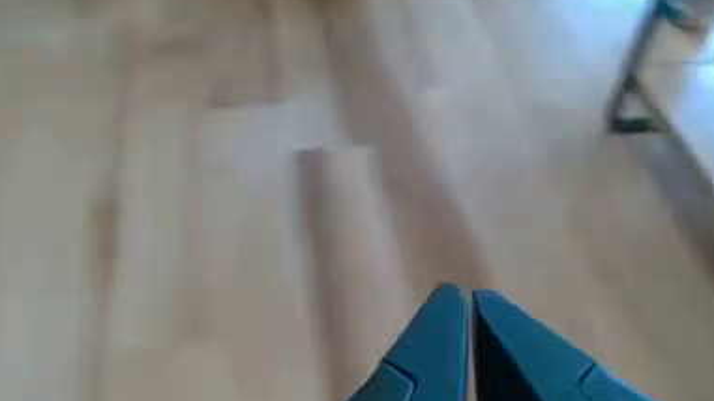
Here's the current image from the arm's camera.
camera range to the point at x=385, y=158 - 36cm.
camera range to the point at x=600, y=75 - 42cm.
camera range to the point at x=448, y=111 - 39cm.
